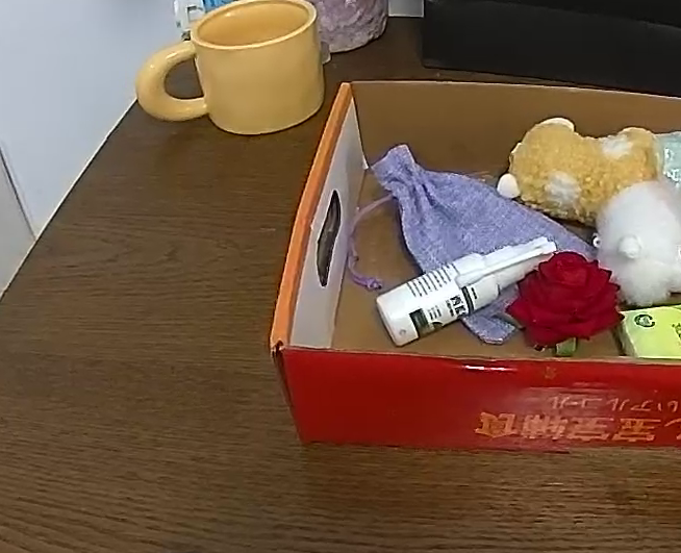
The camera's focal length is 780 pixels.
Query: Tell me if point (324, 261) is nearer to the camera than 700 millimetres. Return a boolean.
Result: True
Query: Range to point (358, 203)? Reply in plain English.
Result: The camera is separated from point (358, 203) by 506 millimetres.
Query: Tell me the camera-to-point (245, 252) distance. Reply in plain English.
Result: The estimated depth of point (245, 252) from the camera is 490 millimetres.
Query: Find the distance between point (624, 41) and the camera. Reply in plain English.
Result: The distance from the camera to point (624, 41) is 579 millimetres.
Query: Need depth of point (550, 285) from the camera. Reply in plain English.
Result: The range from the camera to point (550, 285) is 396 millimetres.
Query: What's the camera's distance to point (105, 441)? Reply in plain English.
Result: Point (105, 441) appears at a camera distance of 395 millimetres.
